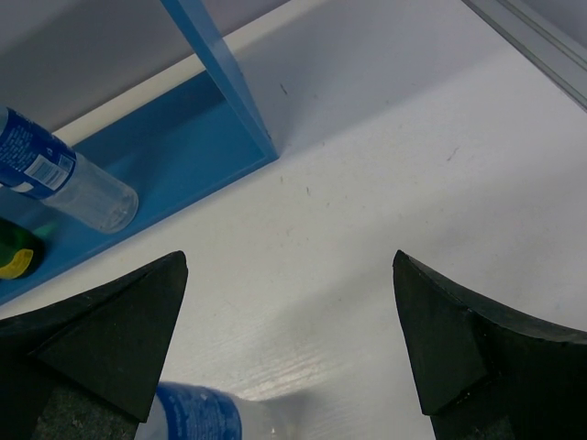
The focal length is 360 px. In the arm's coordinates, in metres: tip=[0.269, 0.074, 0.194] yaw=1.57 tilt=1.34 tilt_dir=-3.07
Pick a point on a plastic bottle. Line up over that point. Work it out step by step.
Plastic bottle: at (39, 169)
Going straight down, the gripper lands at: (367, 329)
Gap right in the image: about -0.265 m
Gap up in the image: about 0.134 m
Image right, in the arm's axes = (cos(yaw), sin(yaw)) = (cos(1.57), sin(1.57)) = (0.001, 1.000)
Image up, in the arm's axes = (-sin(yaw), cos(yaw)) = (-1.000, 0.001)
Move = gap right * image right + gap up * image up = -0.265 * (0.001, 1.000) + 0.134 * (-1.000, 0.001) = (-0.134, -0.265) m
Goal = tip + move = (0.269, 0.074) + (-0.134, -0.265) = (0.135, -0.191) m
Distance to move = sqrt((-0.134)^2 + (-0.265)^2) = 0.297 m
Lined up before moving (within 0.02 m)? 0.297 >= 0.02, so no
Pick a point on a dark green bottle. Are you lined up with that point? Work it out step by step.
Dark green bottle: at (21, 247)
Going straight down, the gripper lands at: (367, 329)
Gap right in the image: about -0.390 m
Gap up in the image: about 0.103 m
Image right, in the arm's axes = (cos(yaw), sin(yaw)) = (cos(1.57), sin(1.57)) = (0.001, 1.000)
Image up, in the arm's axes = (-sin(yaw), cos(yaw)) = (-1.000, 0.001)
Move = gap right * image right + gap up * image up = -0.390 * (0.001, 1.000) + 0.103 * (-1.000, 0.001) = (-0.103, -0.390) m
Goal = tip + move = (0.269, 0.074) + (-0.103, -0.390) = (0.166, -0.316) m
Distance to move = sqrt((-0.103)^2 + (-0.390)^2) = 0.403 m
Lined up (within 0.02 m)? 0.403 >= 0.02, so no
